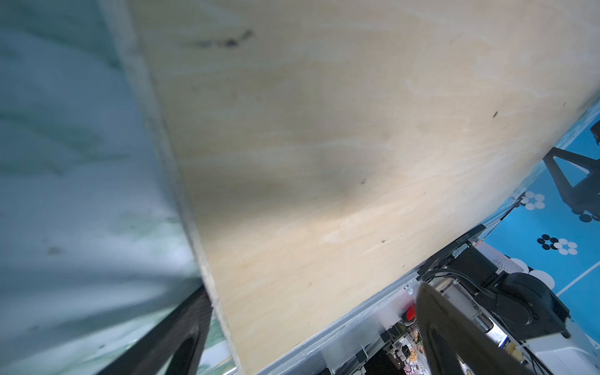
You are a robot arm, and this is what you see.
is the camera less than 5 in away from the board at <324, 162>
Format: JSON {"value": true}
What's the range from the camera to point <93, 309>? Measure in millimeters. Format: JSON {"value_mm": 66}
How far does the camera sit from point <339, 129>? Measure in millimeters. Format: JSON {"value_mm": 69}
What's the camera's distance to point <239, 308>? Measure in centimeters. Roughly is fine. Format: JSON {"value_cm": 10}
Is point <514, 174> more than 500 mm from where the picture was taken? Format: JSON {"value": false}
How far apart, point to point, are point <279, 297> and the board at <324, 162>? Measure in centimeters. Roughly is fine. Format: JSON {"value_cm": 9}
